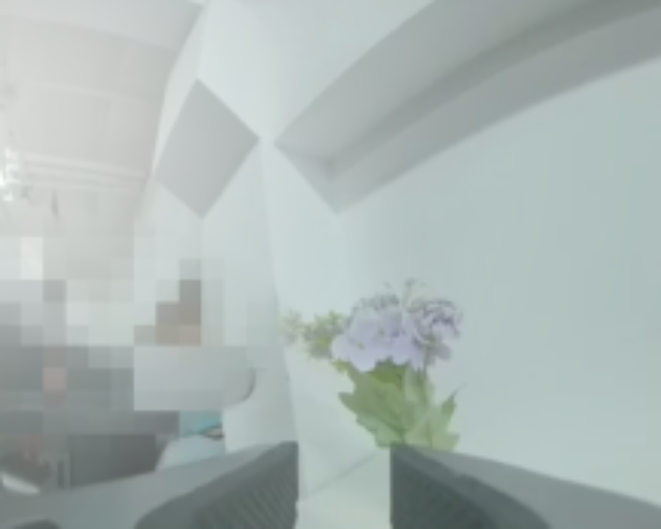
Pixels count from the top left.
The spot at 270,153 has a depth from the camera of 23.2 inches.
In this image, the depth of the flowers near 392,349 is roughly 7.0 inches.
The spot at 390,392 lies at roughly 7.1 inches from the camera.
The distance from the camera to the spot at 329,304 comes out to 22.0 inches.
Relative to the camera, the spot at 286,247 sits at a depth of 21.2 inches.
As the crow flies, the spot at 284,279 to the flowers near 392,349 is 14.0 inches.
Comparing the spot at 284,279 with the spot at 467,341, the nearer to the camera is the spot at 467,341.
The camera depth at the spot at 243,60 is 25.4 inches.
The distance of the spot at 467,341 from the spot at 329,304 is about 10.7 inches.
